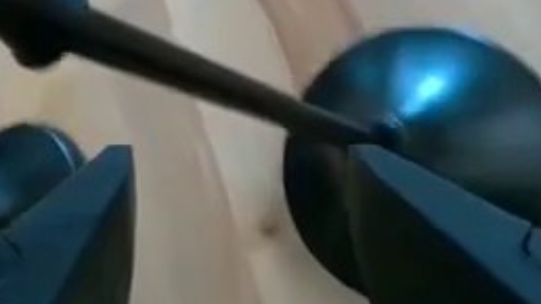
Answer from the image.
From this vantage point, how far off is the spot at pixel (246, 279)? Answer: It's 203mm away.
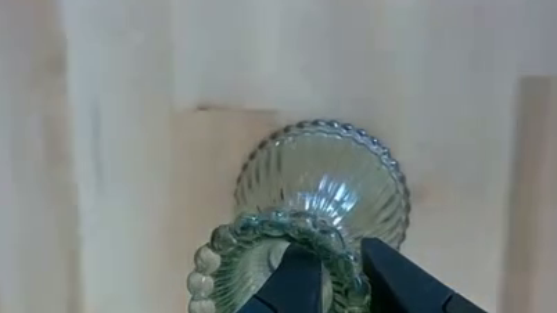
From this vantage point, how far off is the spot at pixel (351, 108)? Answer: It's 145mm away.
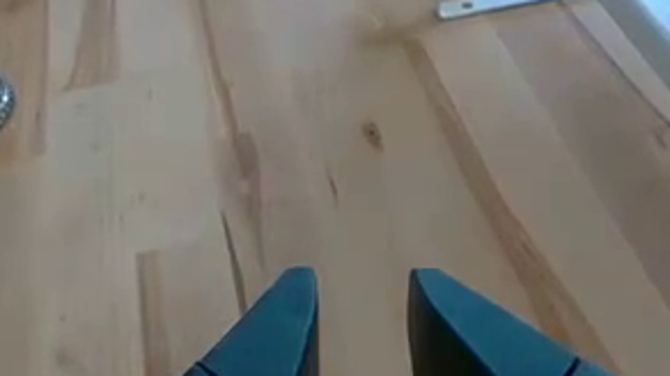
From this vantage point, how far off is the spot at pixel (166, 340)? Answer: It's 323mm away.
